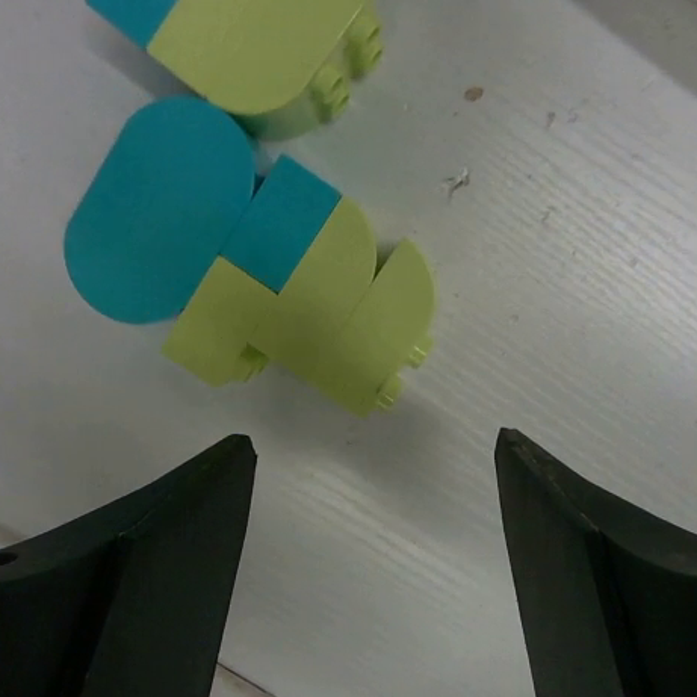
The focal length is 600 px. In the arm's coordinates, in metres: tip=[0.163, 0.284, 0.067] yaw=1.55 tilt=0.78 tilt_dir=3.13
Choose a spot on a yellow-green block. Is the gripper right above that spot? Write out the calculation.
Yellow-green block: pixel (212, 333)
Spot straight below the gripper: (380, 412)
Error right in the picture ~ -0.045 m
Error up in the picture ~ 0.028 m
Picture right, in the arm's axes = (cos(yaw), sin(yaw)) = (cos(1.55), sin(1.55)) = (0.021, 1.000)
Picture up, in the arm's axes = (-sin(yaw), cos(yaw)) = (-1.000, 0.021)
Move = error right * picture right + error up * picture up = -0.045 * (0.021, 1.000) + 0.028 * (-1.000, 0.021) = (-0.029, -0.044) m
Target = tip + move = (0.163, 0.284) + (-0.029, -0.044) = (0.134, 0.240) m
Distance to move = sqrt((-0.029)**2 + (-0.044)**2) = 0.053 m
Lined up (within 0.02 m)? 0.053 >= 0.02, so no
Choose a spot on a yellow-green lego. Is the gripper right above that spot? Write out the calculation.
Yellow-green lego: pixel (275, 61)
Spot straight below the gripper: (380, 412)
Error right in the picture ~ -0.024 m
Error up in the picture ~ 0.097 m
Picture right, in the arm's axes = (cos(yaw), sin(yaw)) = (cos(1.55), sin(1.55)) = (0.021, 1.000)
Picture up, in the arm's axes = (-sin(yaw), cos(yaw)) = (-1.000, 0.021)
Move = error right * picture right + error up * picture up = -0.024 * (0.021, 1.000) + 0.097 * (-1.000, 0.021) = (-0.098, -0.022) m
Target = tip + move = (0.163, 0.284) + (-0.098, -0.022) = (0.065, 0.262) m
Distance to move = sqrt((-0.098)**2 + (-0.022)**2) = 0.100 m
Lined up (within 0.02 m)? 0.100 >= 0.02, so no
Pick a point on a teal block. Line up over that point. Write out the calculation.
Teal block: pixel (168, 197)
Spot straight below the gripper: (380, 412)
Error right in the picture ~ -0.053 m
Error up in the picture ~ 0.064 m
Picture right, in the arm's axes = (cos(yaw), sin(yaw)) = (cos(1.55), sin(1.55)) = (0.021, 1.000)
Picture up, in the arm's axes = (-sin(yaw), cos(yaw)) = (-1.000, 0.021)
Move = error right * picture right + error up * picture up = -0.053 * (0.021, 1.000) + 0.064 * (-1.000, 0.021) = (-0.065, -0.052) m
Target = tip + move = (0.163, 0.284) + (-0.065, -0.052) = (0.098, 0.232) m
Distance to move = sqrt((-0.065)**2 + (-0.052)**2) = 0.083 m
Lined up before moving (within 0.02 m)? 0.083 >= 0.02, so no
